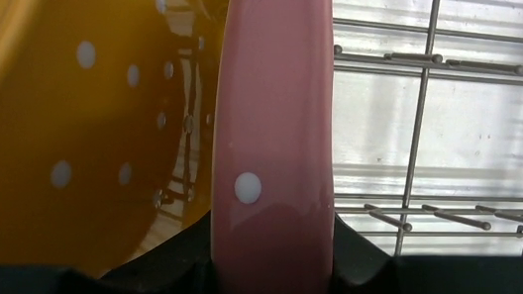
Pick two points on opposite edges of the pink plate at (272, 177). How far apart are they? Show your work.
Real size ≈ 2.3 cm
Edge pixels: (214, 151), (330, 151)
Size in pixels = 330 - 214 = 116 px
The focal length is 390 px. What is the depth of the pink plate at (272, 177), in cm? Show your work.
Depth = focal length * real size / size in pixels = 390 * 2.3 / 116 = 7.7 cm
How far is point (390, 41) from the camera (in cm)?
27.5
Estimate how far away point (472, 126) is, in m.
0.30
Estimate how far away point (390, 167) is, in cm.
30.1
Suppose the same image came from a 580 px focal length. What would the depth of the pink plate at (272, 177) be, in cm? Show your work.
Depth = focal length * real size / size in pixels = 580 * 2.3 / 116 = 11.5 cm
